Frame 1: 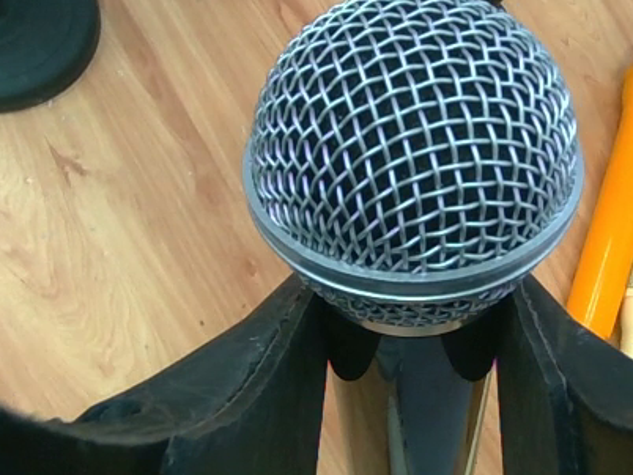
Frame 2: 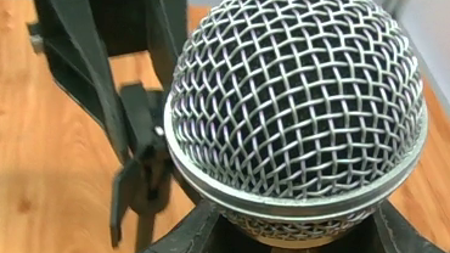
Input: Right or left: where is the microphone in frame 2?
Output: right
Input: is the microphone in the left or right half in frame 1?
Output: right
